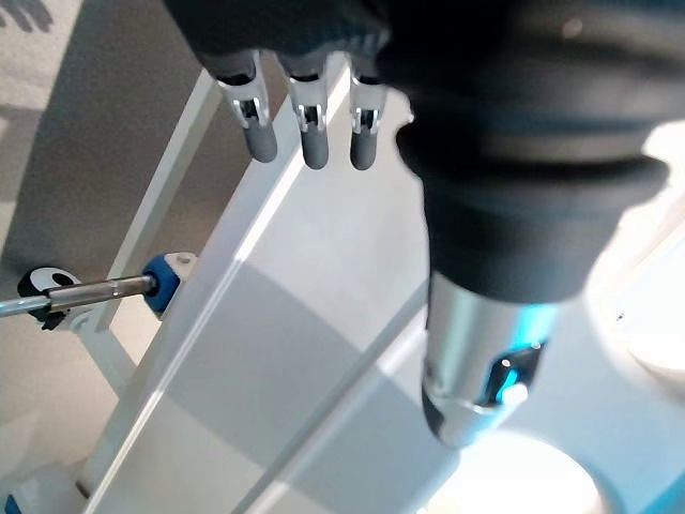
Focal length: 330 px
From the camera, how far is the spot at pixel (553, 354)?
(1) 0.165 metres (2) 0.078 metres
(1) 0.165 metres
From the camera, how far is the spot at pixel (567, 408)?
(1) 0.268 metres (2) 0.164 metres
(2) 0.164 metres
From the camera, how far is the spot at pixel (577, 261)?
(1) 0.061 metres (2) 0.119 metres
(1) 0.061 metres
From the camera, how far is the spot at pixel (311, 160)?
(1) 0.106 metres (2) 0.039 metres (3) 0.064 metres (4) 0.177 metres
(4) 0.177 metres
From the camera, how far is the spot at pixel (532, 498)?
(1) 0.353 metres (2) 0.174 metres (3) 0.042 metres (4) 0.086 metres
(2) 0.174 metres
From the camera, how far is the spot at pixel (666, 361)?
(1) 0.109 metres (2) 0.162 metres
(2) 0.162 metres
